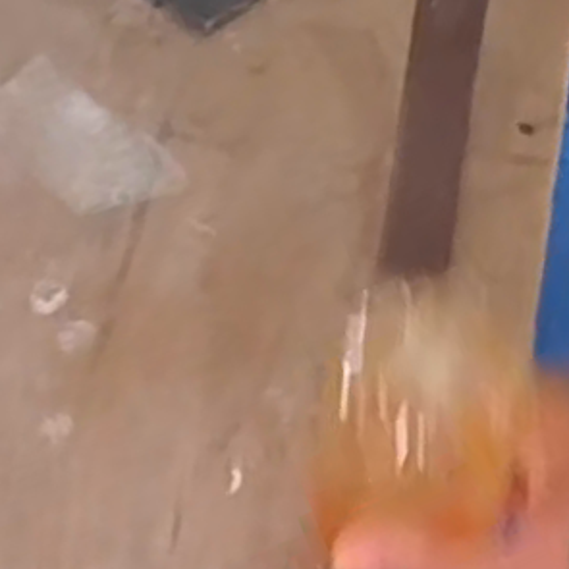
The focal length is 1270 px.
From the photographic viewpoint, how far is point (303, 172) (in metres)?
0.544

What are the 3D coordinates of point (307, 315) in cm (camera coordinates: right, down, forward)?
(0.9, 1.2, 50.9)

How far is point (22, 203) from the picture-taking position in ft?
1.738

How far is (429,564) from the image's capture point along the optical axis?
1.187 ft

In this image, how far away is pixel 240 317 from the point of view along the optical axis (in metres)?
0.510

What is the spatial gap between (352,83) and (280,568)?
219 millimetres

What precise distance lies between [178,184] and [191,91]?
4.9 centimetres

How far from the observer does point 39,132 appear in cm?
54.8

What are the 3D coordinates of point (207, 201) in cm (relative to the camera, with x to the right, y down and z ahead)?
(-3.3, -3.5, 53.6)

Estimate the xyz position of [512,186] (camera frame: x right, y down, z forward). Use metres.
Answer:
(0.097, -0.042, 0.542)

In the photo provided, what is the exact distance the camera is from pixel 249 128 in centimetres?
55.5

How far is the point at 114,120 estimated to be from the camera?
552mm

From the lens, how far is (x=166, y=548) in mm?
464

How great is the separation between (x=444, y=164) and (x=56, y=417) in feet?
0.600

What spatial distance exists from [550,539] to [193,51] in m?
0.308

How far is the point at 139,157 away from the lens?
54.4 centimetres
